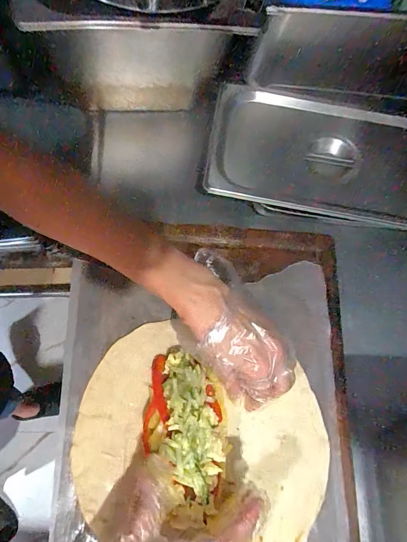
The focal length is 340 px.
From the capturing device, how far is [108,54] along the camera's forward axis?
413 millimetres

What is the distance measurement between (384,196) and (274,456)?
0.354 m

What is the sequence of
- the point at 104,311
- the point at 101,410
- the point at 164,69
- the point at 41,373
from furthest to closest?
the point at 41,373 > the point at 164,69 > the point at 104,311 > the point at 101,410

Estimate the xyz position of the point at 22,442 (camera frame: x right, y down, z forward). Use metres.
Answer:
(-0.608, 0.579, 1.006)

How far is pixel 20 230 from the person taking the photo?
85.4 centimetres

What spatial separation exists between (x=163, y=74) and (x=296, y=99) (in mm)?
180

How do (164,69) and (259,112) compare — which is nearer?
(164,69)

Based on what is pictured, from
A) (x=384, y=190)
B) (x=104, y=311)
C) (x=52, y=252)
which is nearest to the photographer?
(x=104, y=311)

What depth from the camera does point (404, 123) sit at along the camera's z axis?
509 mm

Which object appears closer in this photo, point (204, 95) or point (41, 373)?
point (204, 95)

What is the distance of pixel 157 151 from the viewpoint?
513mm

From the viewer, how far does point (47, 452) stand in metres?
1.025

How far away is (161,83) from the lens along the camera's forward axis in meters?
0.458

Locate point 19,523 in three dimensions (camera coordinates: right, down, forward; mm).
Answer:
(-573, 794, 914)

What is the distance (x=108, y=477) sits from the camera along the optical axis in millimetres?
309

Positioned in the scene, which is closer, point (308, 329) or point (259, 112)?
point (308, 329)

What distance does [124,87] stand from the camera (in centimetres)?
45.2

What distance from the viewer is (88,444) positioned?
31.3 cm

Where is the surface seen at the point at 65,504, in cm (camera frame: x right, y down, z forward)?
(-13.4, 22.8, 29.2)

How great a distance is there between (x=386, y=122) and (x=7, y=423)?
4.069 feet

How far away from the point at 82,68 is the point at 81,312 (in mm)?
321

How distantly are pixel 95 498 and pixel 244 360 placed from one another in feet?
0.661

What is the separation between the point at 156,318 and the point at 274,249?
0.166m
